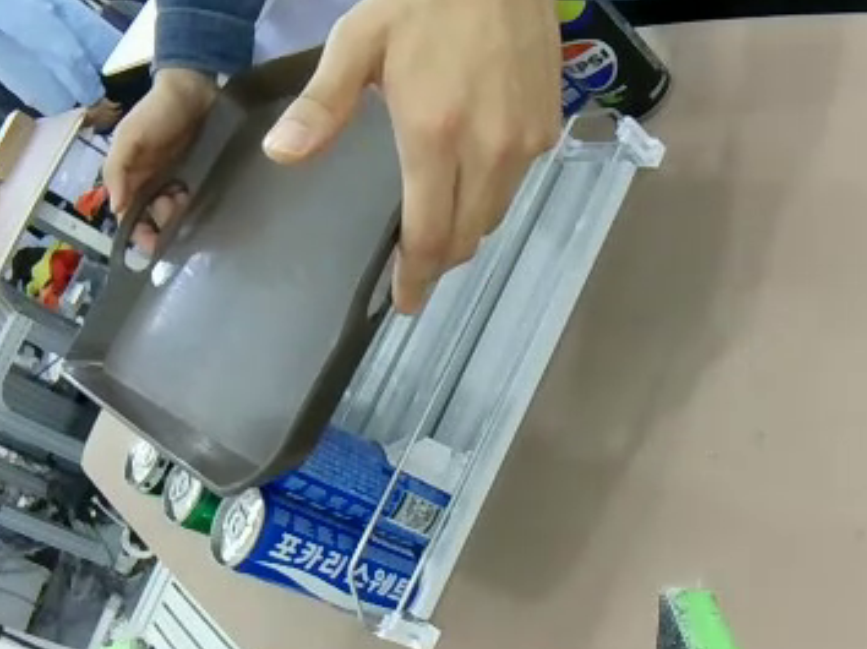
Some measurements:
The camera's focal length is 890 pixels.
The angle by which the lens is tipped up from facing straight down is 54 degrees.
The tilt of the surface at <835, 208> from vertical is 90 degrees.
